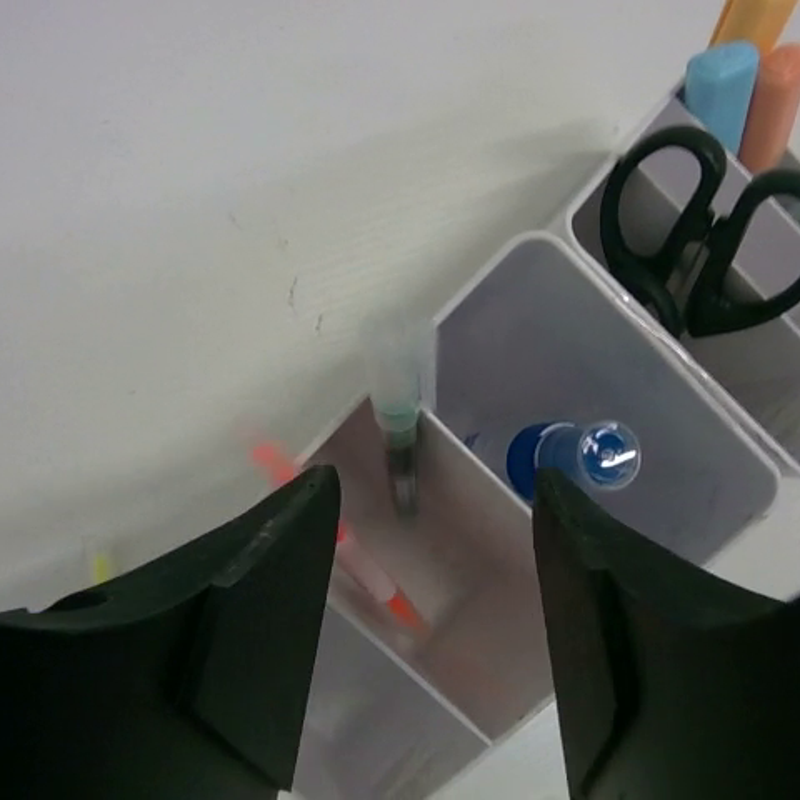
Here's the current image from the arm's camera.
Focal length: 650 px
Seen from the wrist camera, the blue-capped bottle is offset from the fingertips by 4 centimetres to the right.
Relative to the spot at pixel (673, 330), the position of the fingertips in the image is lower.
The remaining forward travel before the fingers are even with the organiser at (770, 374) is 6 centimetres.
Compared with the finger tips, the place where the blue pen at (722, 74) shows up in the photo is higher.
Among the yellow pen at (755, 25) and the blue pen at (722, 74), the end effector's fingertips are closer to the blue pen.
